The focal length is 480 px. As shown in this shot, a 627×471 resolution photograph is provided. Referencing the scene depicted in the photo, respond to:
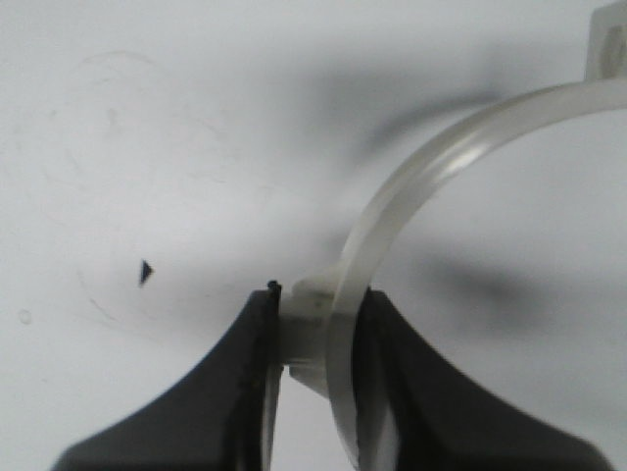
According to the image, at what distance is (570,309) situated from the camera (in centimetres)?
17.4

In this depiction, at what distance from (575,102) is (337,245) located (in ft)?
0.309

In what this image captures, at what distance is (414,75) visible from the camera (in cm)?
16.5

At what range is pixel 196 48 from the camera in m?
0.168

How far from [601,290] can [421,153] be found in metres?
0.107

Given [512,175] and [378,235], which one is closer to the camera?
[378,235]

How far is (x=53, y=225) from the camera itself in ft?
0.594

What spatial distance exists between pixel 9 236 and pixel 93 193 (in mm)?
38

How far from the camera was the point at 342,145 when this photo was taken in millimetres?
170

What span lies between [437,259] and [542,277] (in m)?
0.037

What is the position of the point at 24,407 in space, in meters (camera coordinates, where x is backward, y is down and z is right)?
(-0.194, 0.078, -0.116)

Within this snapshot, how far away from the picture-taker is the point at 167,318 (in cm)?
18.4

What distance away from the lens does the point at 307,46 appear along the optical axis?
165 millimetres

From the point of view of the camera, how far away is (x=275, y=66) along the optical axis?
167 mm

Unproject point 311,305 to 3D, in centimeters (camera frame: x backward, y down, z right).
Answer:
(-11.8, 2.3, -0.1)

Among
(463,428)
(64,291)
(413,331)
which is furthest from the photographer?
(64,291)

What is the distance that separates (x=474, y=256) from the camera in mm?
173

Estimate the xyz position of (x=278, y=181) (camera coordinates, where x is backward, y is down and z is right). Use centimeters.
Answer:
(-17.3, -1.2, -1.3)

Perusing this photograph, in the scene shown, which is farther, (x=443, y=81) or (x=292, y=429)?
(x=292, y=429)

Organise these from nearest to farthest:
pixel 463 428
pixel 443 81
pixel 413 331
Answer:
pixel 463 428 < pixel 413 331 < pixel 443 81

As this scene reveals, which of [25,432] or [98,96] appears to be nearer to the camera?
[98,96]

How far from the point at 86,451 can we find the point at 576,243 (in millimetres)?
165

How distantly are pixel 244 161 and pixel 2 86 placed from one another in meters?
0.091
